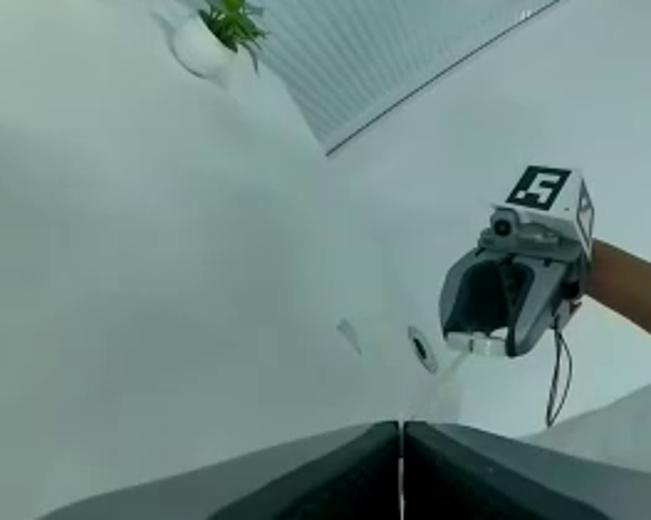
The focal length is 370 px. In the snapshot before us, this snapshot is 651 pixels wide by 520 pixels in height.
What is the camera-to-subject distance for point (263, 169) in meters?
0.371

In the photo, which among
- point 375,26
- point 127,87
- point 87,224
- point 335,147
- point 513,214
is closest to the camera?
point 87,224

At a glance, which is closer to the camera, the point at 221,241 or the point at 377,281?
the point at 221,241

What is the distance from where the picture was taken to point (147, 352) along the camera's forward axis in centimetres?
16.4

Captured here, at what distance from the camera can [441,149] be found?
0.960 metres

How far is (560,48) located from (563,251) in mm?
900

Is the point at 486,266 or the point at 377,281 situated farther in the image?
the point at 377,281

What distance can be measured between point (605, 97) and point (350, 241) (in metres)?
0.904

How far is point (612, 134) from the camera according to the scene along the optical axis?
801mm

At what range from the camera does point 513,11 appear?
0.776 m

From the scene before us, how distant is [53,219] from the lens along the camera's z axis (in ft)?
0.516

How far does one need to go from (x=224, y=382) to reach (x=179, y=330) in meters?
0.034

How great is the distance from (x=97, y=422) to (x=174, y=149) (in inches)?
7.68

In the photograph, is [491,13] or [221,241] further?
[491,13]

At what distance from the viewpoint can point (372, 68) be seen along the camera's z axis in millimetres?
776

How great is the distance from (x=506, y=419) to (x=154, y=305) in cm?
97.4

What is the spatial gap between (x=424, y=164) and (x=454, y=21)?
382mm

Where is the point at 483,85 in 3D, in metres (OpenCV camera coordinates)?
(0.422, -0.484, 0.902)

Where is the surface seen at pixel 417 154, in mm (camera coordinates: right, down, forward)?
(247, -292, 984)

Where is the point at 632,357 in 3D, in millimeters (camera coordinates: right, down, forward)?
(809, 276, 782)

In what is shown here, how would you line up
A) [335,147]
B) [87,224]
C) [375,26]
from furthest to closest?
[335,147]
[375,26]
[87,224]

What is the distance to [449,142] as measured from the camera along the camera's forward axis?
3.120 feet

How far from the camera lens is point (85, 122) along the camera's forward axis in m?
0.202
